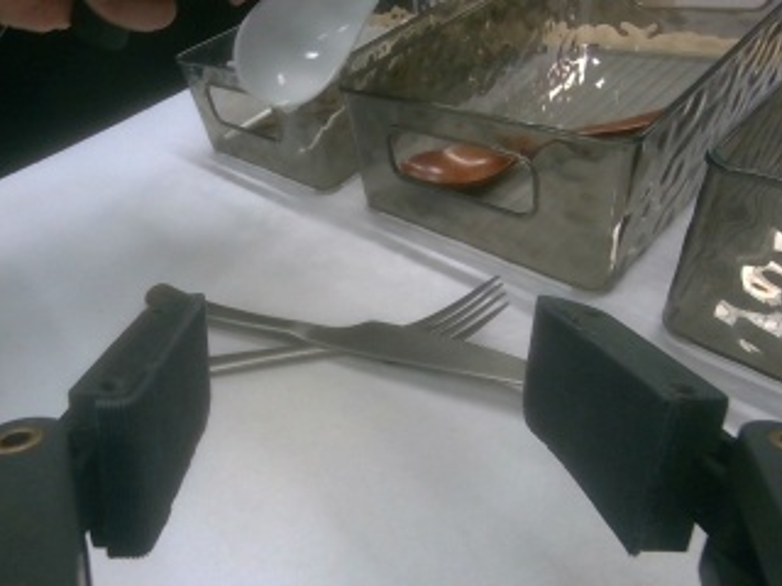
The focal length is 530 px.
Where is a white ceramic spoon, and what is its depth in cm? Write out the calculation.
Location: (296, 32)
Edges: (235, 54), (348, 54)
Size in the image = 348 - 235 = 113 px
Physical size ≈ 4.7 cm
Depth = focal length × physical size / size in the image = 530 × 4.7 / 113 = 22.0 cm
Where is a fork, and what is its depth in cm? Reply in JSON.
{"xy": [458, 321], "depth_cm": 24.2}
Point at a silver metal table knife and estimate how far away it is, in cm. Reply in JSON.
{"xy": [380, 340], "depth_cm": 23.1}
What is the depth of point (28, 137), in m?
1.188
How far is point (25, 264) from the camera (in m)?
0.372
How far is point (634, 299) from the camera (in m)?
0.230
